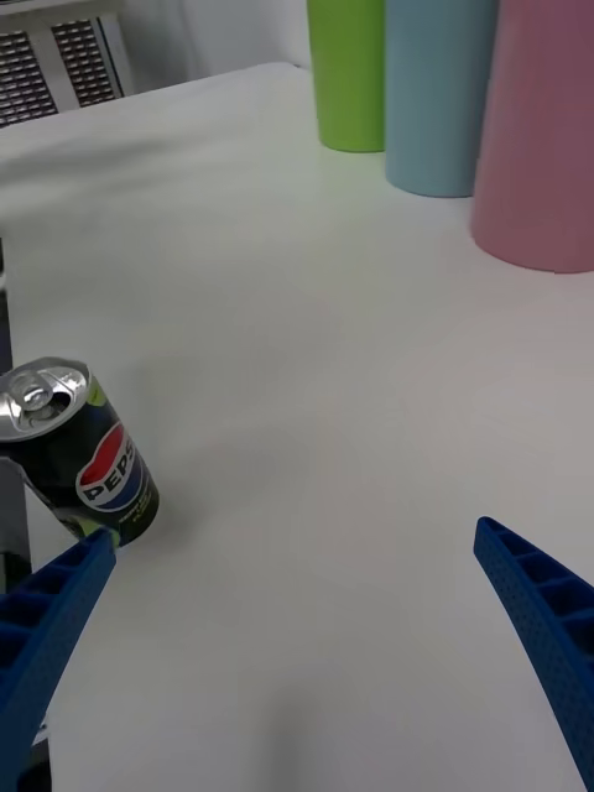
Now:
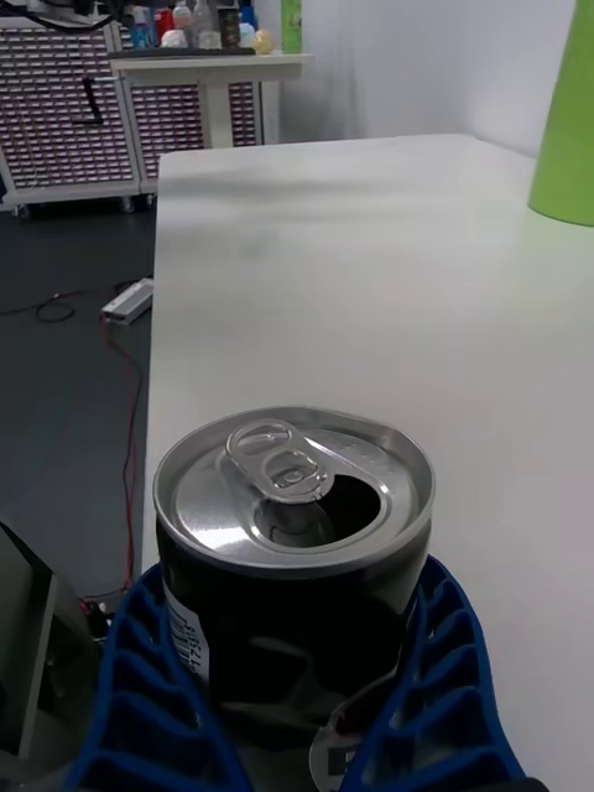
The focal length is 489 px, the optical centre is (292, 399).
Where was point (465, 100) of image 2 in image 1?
[277, 26]
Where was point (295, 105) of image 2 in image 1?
[134, 31]
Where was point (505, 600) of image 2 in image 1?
[231, 433]
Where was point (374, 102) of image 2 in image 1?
[204, 27]
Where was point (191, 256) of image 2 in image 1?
[33, 243]
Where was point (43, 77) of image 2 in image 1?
out of view
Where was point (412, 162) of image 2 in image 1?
[229, 105]
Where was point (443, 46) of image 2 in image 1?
out of view
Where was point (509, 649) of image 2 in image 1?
[228, 456]
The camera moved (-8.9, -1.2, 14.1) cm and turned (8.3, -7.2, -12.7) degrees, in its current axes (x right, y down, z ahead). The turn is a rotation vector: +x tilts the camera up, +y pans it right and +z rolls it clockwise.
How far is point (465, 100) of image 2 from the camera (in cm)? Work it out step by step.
Match in image 1: (277, 26)
Lens distortion: too large to triangulate
Depth by eye ≈ 96.9 cm
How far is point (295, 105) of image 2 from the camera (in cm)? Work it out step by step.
Match in image 1: (134, 31)
Lens distortion: too large to triangulate
Depth by eye ≈ 235.3 cm
